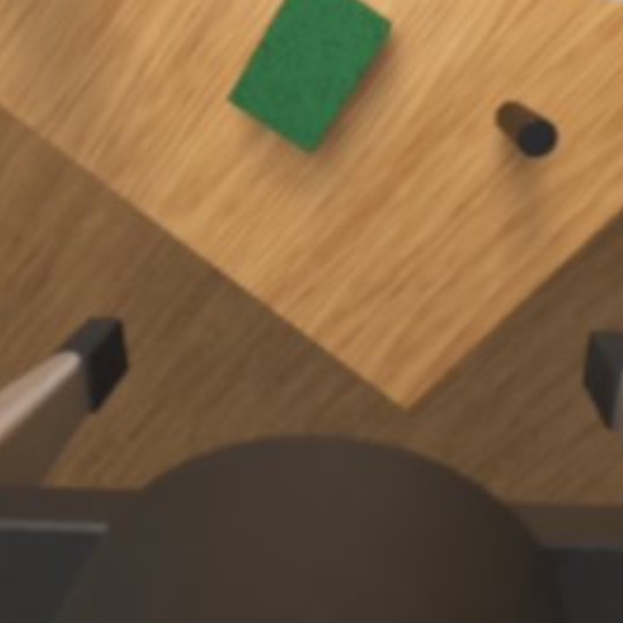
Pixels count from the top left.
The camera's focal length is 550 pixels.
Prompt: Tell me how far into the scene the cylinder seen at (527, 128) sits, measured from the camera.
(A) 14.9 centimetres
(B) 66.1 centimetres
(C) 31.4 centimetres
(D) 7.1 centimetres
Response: (C) 31.4 centimetres

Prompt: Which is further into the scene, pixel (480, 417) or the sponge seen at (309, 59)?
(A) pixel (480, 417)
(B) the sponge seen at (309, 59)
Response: (A) pixel (480, 417)

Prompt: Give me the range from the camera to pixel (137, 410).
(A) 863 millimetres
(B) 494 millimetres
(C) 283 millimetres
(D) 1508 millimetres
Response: (D) 1508 millimetres

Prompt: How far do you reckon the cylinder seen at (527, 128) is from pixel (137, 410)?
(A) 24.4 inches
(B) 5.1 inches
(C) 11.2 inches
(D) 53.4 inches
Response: (D) 53.4 inches

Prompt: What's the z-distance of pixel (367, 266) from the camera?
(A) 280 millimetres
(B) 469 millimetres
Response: (B) 469 millimetres

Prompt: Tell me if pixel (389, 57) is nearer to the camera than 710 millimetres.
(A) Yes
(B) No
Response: (A) Yes

